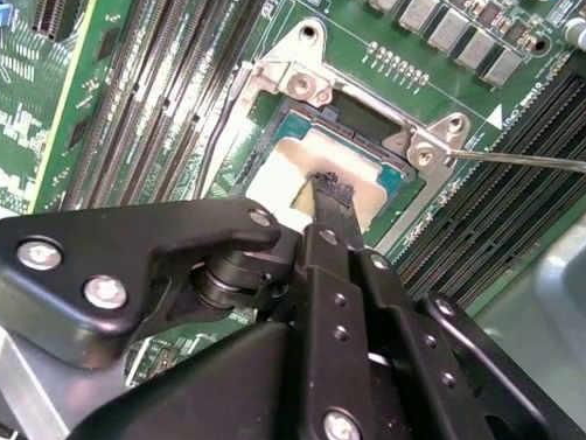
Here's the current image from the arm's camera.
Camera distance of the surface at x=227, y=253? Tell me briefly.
The estimated depth of the surface at x=227, y=253 from the camera is 10.5 cm.

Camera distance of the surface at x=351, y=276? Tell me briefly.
The estimated depth of the surface at x=351, y=276 from the camera is 12.2 cm.

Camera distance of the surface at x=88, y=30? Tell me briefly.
The estimated depth of the surface at x=88, y=30 from the camera is 10.9 cm.

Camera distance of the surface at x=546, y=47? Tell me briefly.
The estimated depth of the surface at x=546, y=47 from the camera is 13.9 cm.

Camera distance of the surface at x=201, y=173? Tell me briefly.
The estimated depth of the surface at x=201, y=173 from the camera is 16.0 cm.

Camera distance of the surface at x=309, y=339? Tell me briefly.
The estimated depth of the surface at x=309, y=339 from the camera is 7.7 cm.

